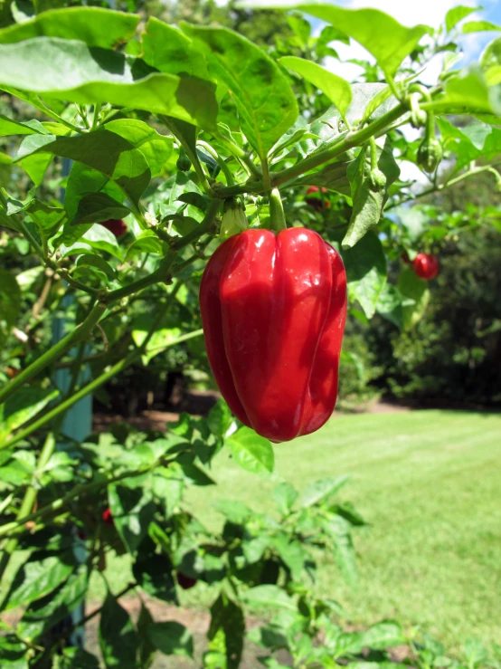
### Quick check: width of the unripe green pepper at column 430, row 148? A rough figure will do.
10 millimetres

### what length is the unripe green pepper at column 430, row 148
A rough figure will do.
28 millimetres

